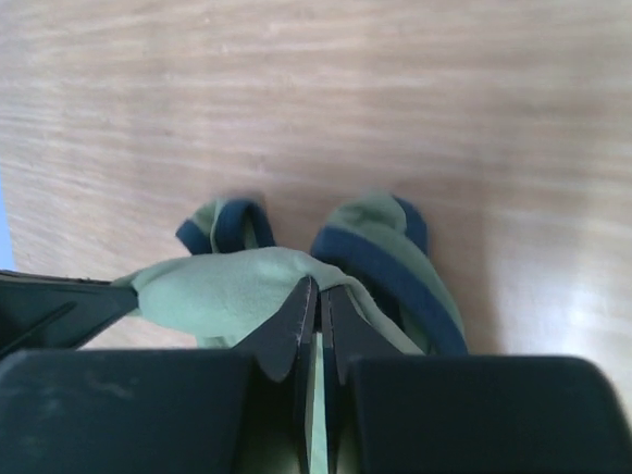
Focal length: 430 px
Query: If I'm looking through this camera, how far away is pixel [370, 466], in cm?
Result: 3.0
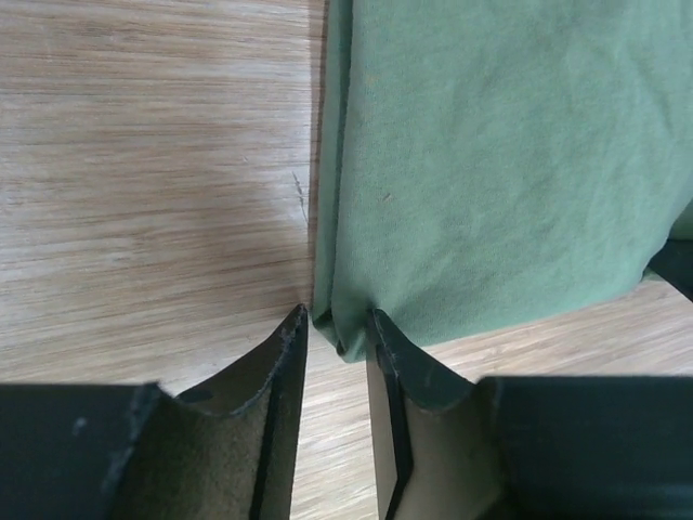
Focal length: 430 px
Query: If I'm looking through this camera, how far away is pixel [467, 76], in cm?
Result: 13.6
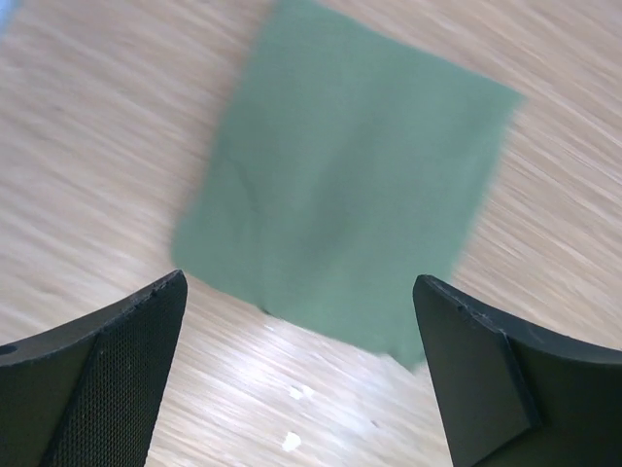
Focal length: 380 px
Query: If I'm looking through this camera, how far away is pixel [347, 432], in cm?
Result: 32.1
